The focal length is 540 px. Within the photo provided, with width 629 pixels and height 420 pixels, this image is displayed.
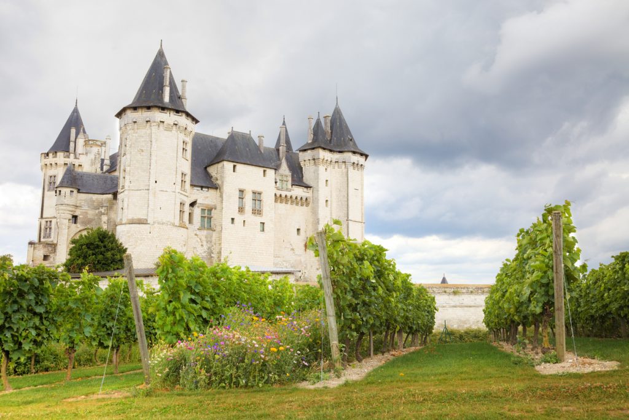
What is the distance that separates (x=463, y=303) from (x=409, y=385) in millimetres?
25506

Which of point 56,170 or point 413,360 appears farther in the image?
point 56,170

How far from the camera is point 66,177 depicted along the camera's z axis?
37438mm

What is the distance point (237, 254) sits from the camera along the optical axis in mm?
38188

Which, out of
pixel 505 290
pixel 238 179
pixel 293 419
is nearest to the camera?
pixel 293 419

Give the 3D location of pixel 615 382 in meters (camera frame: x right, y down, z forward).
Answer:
(4.07, 2.33, 7.32)

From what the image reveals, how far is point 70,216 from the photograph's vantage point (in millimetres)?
37344

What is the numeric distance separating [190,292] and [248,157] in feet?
94.7

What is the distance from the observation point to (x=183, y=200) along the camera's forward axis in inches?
1400

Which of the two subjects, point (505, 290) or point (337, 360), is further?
point (505, 290)

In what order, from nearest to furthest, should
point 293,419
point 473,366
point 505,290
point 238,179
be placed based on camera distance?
point 293,419, point 473,366, point 505,290, point 238,179

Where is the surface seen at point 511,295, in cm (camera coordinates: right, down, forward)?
(453, 196, 1241)

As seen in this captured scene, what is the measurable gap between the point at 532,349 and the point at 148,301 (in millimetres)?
10409

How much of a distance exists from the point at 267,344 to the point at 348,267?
9.75 feet

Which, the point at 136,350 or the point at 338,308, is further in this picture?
the point at 136,350

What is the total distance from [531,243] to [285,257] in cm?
3081

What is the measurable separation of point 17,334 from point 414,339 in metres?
15.8

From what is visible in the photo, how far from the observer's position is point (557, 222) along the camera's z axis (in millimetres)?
9781

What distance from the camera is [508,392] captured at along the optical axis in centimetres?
704

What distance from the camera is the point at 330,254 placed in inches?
439

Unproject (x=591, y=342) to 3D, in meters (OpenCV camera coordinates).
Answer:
(7.91, 3.77, 15.45)

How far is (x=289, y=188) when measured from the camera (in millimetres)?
43000

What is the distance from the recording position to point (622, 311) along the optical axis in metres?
14.5
